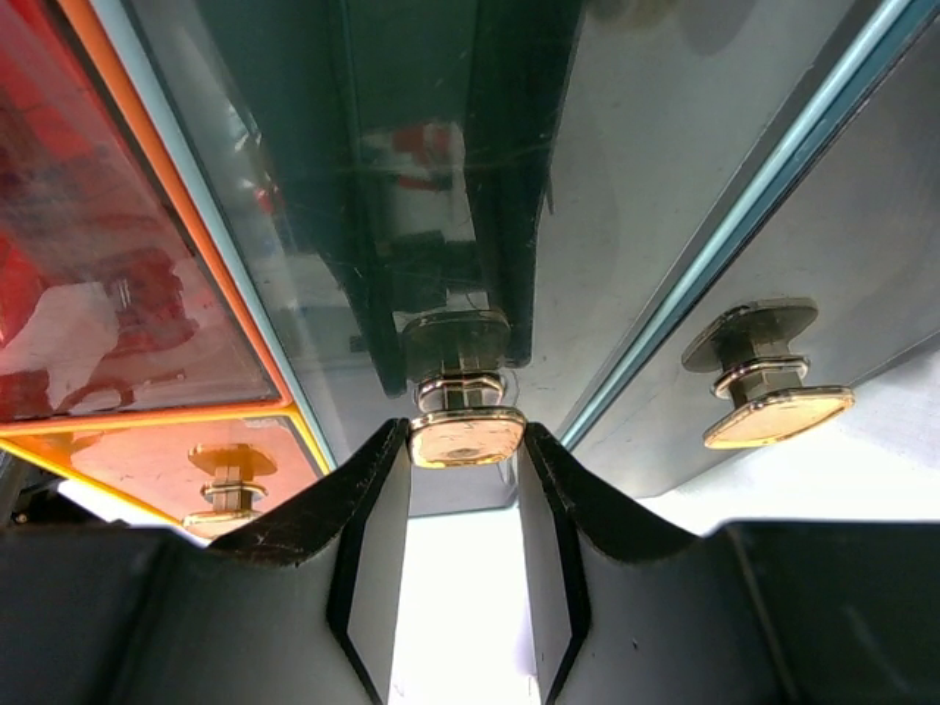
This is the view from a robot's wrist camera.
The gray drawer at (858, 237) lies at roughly 9.1 cm from the camera.
